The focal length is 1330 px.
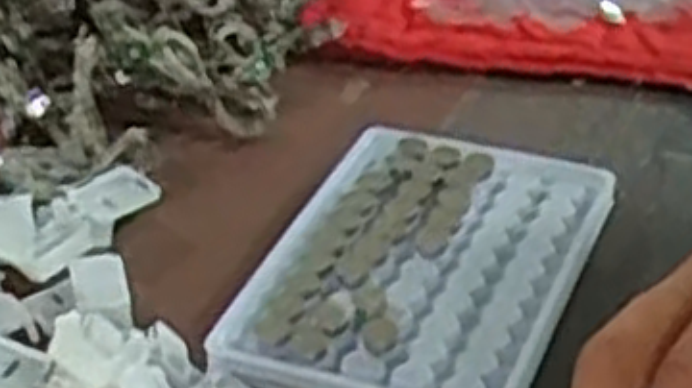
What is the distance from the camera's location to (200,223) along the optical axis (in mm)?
482

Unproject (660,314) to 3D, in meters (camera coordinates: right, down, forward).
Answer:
(0.072, 0.027, 0.299)

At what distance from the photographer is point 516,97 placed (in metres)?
0.537

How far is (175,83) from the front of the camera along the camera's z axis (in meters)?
0.530

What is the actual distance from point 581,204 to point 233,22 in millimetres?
190

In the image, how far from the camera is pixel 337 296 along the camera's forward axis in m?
0.413

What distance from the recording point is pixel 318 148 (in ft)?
1.736

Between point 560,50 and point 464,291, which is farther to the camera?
point 560,50

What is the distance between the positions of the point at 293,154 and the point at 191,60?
55 mm

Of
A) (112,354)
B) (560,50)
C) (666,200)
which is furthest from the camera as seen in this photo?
(560,50)

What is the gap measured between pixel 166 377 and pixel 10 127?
0.133 meters

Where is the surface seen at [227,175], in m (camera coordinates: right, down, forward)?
(-0.045, -0.007, 0.512)

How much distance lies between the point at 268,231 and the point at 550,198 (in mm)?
104

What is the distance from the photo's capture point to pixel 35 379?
39.9 cm

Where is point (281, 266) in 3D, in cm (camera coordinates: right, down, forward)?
(-2.0, 2.3, 42.4)

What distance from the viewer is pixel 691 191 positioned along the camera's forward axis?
0.477 m

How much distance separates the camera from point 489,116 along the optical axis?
52.9 centimetres

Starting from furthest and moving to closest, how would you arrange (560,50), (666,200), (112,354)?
1. (560,50)
2. (666,200)
3. (112,354)

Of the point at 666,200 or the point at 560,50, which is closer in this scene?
the point at 666,200

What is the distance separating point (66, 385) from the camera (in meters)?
0.383

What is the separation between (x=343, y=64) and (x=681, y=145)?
0.478 ft

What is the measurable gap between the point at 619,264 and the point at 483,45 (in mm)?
155
